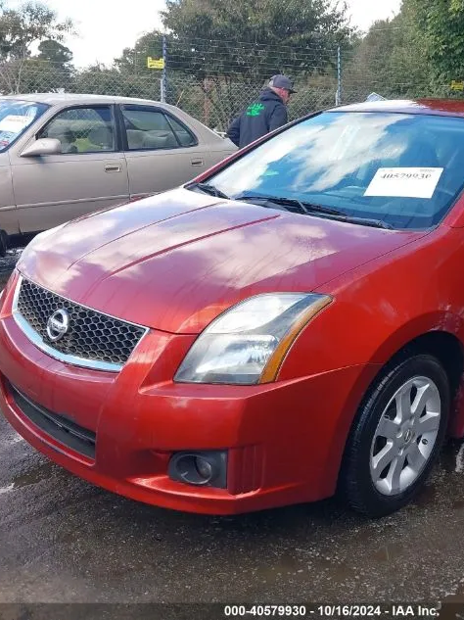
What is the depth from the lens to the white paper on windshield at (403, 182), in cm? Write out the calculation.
Opposite edges: (370, 181), (437, 183)
Actual size parallel to the image plane ≈ 30.4 cm
Apparent size = √((437 - 370)² + (183 - 181)²) = 67 px
Focal length ≈ 740 px
Distance from the camera = focal length · actual size / apparent size = 740 · 30.4 / 67 = 335.8 cm
